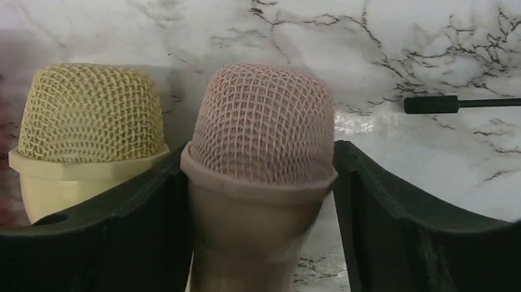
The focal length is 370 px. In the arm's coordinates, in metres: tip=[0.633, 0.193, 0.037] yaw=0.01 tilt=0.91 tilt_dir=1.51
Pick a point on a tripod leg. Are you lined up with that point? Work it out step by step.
Tripod leg: at (485, 102)
Going straight down, the gripper lands at: (268, 150)
Offset right in the picture ≈ 0.102 m
Offset up in the picture ≈ 0.018 m
Picture right, in the arm's axes = (cos(yaw), sin(yaw)) = (cos(0.01), sin(0.01)) = (1.000, 0.010)
Picture up, in the arm's axes = (-sin(yaw), cos(yaw)) = (-0.010, 1.000)
Move = offset right × picture right + offset up × picture up = 0.102 × (1.000, 0.010) + 0.018 × (-0.010, 1.000) = (0.102, 0.019) m
Target = tip + move = (0.633, 0.193) + (0.102, 0.019) = (0.735, 0.212) m
Length of the move = √(0.102² + 0.019²) = 0.104 m
Lined up (within 0.02 m)? 0.104 ≥ 0.02, so no
